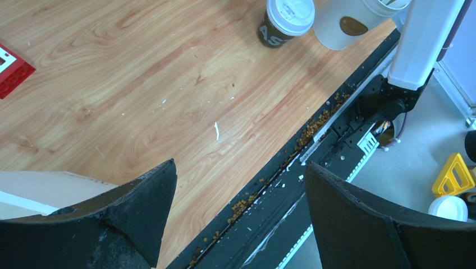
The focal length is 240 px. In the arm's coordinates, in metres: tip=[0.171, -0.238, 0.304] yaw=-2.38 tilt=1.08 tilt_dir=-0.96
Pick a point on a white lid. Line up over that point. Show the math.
White lid: at (291, 13)
Where the gripper would land: (193, 173)
Error right in the picture ~ 0.139 m
Error up in the picture ~ 0.269 m
Picture right, in the arm's axes = (cos(yaw), sin(yaw)) = (cos(-2.38), sin(-2.38)) = (-0.724, -0.690)
Picture up, in the arm's axes = (-sin(yaw), cos(yaw)) = (0.690, -0.724)
Move = error right * picture right + error up * picture up = 0.139 * (-0.724, -0.690) + 0.269 * (0.690, -0.724) = (0.085, -0.291) m
Goal = tip + move = (0.171, -0.238) + (0.085, -0.291) = (0.256, -0.529) m
Length of the move = sqrt(0.085**2 + (-0.291)**2) = 0.303 m
Lined up to begin with (within 0.02 m)? 0.303 >= 0.02, so no
